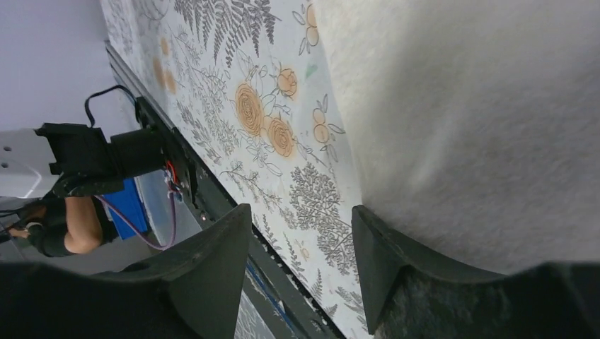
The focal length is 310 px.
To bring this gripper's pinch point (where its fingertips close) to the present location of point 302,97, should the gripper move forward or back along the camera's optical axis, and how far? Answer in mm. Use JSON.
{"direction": "forward", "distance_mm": 30}

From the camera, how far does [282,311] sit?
1.001 feet

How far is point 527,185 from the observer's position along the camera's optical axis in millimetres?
103

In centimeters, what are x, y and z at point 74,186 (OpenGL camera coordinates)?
(-26.4, -1.6, -35.1)

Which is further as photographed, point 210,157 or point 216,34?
point 210,157

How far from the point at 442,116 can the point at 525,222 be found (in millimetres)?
48

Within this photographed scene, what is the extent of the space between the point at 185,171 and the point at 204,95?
136mm

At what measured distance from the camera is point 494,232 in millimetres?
116

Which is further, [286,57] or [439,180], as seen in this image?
[286,57]

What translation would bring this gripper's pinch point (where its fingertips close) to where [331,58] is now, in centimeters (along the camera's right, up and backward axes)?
(1.5, 7.4, -0.1)

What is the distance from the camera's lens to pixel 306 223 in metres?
0.22

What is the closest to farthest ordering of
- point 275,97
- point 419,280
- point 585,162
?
point 419,280 → point 585,162 → point 275,97

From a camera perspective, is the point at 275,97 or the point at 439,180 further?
the point at 275,97

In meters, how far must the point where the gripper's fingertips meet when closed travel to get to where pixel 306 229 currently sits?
0.08

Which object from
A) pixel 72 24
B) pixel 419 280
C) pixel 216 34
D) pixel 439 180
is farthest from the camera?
pixel 72 24

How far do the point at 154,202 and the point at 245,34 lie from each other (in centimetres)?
63.2

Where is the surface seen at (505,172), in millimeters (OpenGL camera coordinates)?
(71, 0, -107)

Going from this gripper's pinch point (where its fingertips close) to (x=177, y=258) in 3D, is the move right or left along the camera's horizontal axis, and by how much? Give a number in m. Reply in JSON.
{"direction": "left", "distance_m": 0.032}

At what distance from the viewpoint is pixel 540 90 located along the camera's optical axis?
9.2 centimetres

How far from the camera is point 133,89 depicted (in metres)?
0.52

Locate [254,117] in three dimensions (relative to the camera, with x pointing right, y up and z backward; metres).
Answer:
(-0.036, 0.042, -0.230)

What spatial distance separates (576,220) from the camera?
95 millimetres

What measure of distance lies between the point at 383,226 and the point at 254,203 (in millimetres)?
185

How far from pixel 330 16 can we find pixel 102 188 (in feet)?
1.20

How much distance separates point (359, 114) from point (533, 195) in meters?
0.08

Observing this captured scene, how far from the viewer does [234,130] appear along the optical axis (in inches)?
10.33

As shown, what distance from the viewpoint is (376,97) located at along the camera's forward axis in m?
0.14
